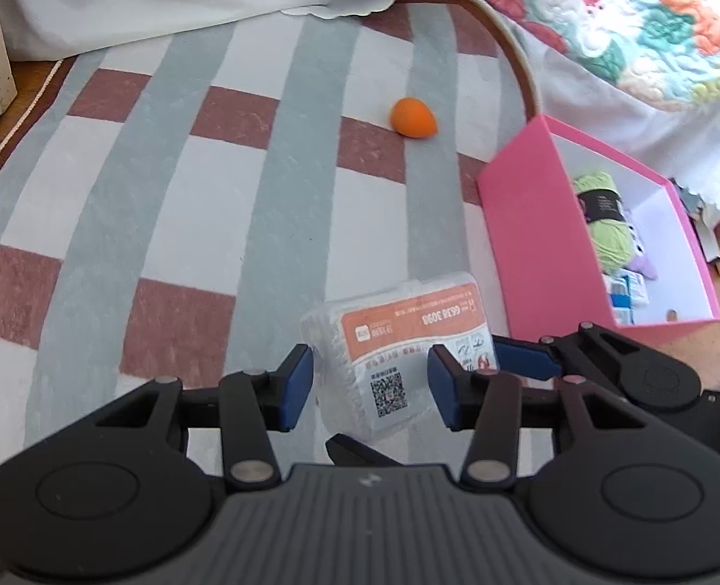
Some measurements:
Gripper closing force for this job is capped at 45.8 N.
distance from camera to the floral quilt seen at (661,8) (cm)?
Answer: 24 centimetres
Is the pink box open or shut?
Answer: The pink box is open.
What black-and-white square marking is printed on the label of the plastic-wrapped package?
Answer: It has a QR code.
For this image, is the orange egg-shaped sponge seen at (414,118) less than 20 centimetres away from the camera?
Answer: Nope
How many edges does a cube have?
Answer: Twelve edges
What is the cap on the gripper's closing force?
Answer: 45.8 N
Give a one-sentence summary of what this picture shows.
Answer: A black gripper is positioned at a plastic-wrapped package above a patterned floor covering, with a small orange object and a pink box holding yarn nearby.
